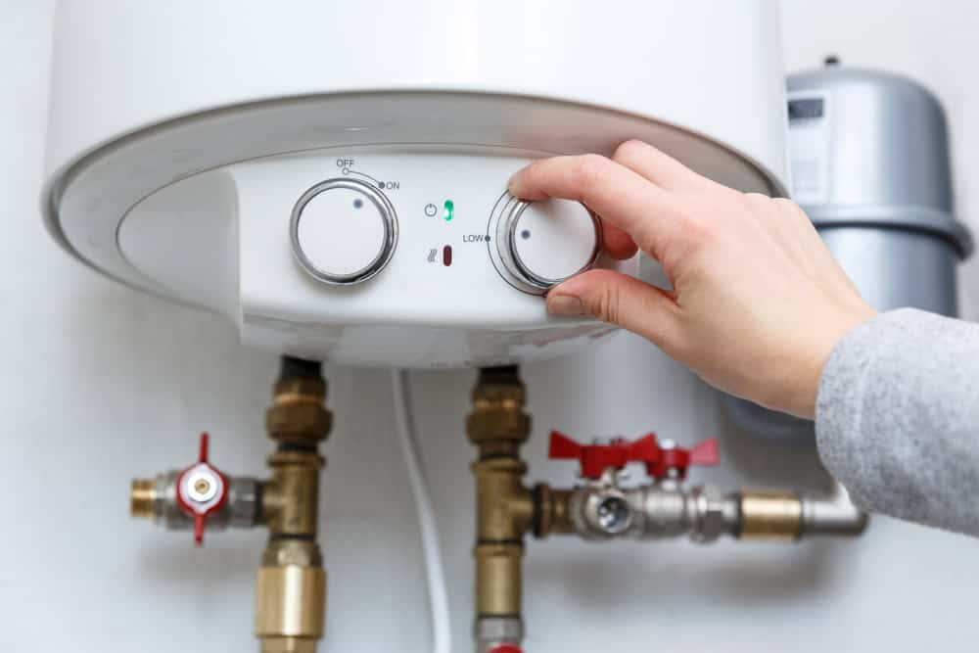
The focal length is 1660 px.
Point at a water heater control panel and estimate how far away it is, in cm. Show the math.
Pixel: (381, 255)
Opposite edges: (118, 231), (635, 270)
Size in the image = sqrt((635 - 118)^2 + (270 - 231)^2) = 518 px
Actual size: about 24.6 cm
Depth = focal length * actual size / size in the image = 1660 * 24.6 / 518 = 78.8 cm
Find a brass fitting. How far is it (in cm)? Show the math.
Pixel: (499, 490)
Opposite edges: (499, 367), (499, 616)
Size in the image = 616 - 367 = 249 px
Actual size: about 14.5 cm
Depth = focal length * actual size / size in the image = 1660 * 14.5 / 249 = 96.7 cm
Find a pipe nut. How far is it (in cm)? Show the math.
Pixel: (299, 422)
Opposite edges: (265, 422), (332, 422)
Size in the image = 332 - 265 = 67 px
Actual size: about 3.9 cm
Depth = focal length * actual size / size in the image = 1660 * 3.9 / 67 = 96.6 cm
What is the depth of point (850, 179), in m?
0.979
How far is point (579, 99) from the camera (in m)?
0.752
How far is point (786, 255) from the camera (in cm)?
75.5
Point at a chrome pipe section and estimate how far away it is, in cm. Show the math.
Pixel: (709, 512)
Opposite edges: (568, 506), (867, 518)
Size in the image = sqrt((867 - 568)^2 + (518 - 506)^2) = 299 px
Actual size: about 17.8 cm
Depth = focal length * actual size / size in the image = 1660 * 17.8 / 299 = 98.8 cm
